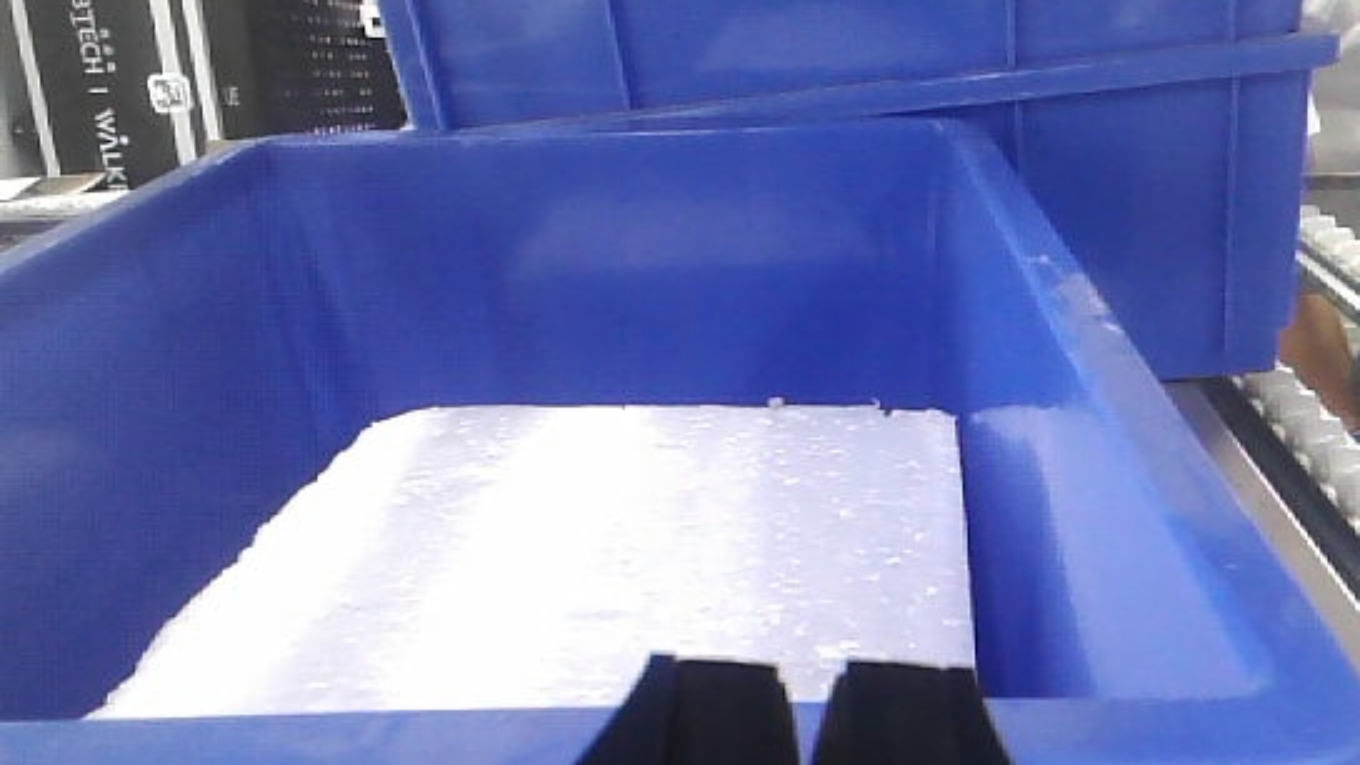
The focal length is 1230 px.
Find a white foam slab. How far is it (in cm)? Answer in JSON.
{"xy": [491, 556], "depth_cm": 40.6}
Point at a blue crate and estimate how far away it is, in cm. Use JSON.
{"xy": [296, 291], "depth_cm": 57.7}
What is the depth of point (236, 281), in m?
0.528
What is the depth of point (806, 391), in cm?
62.6
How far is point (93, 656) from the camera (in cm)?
39.5
